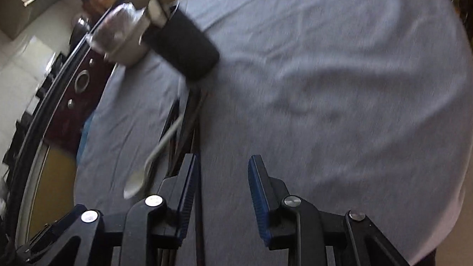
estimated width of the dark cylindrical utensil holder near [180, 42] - 2.6 inches
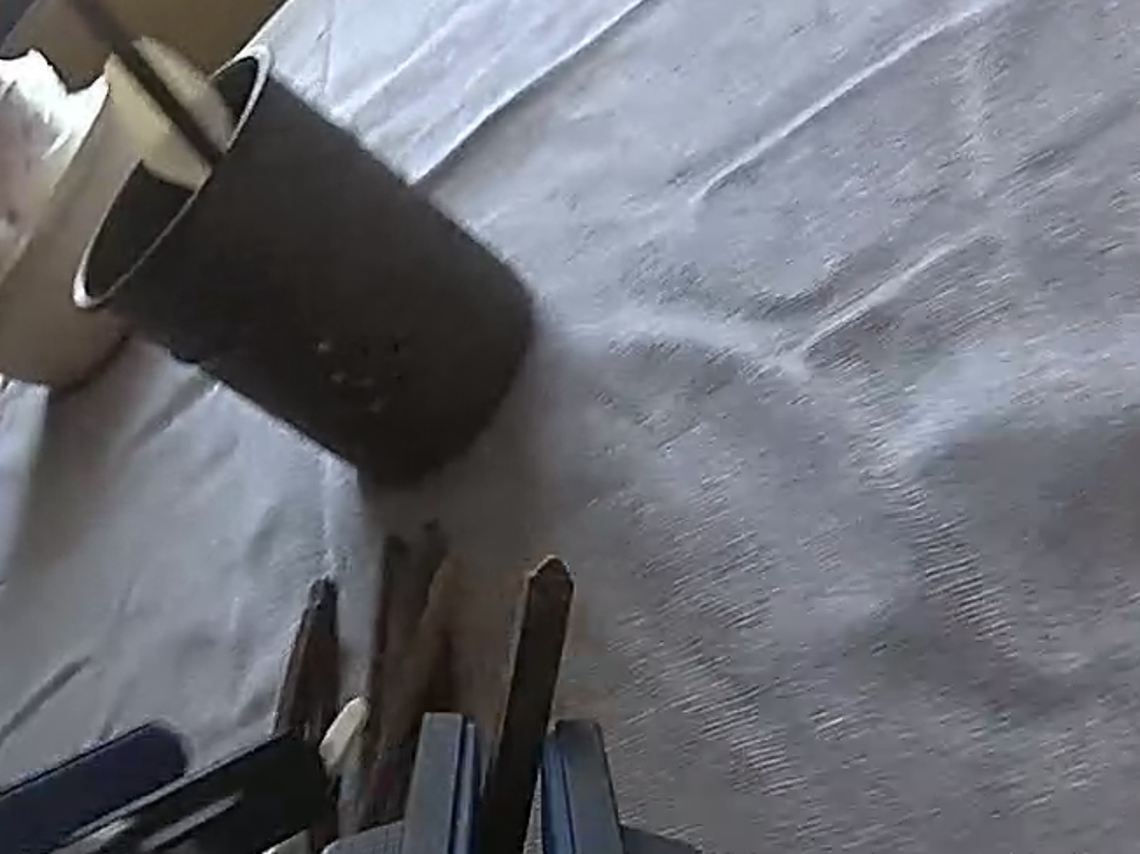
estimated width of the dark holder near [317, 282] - 2.7 inches
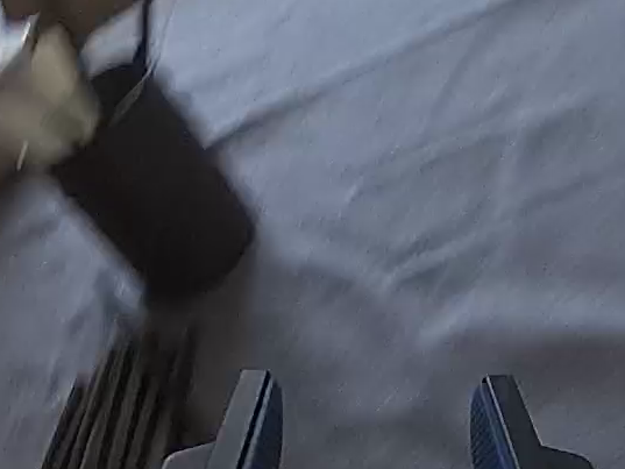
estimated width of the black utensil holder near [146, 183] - 2.5 inches
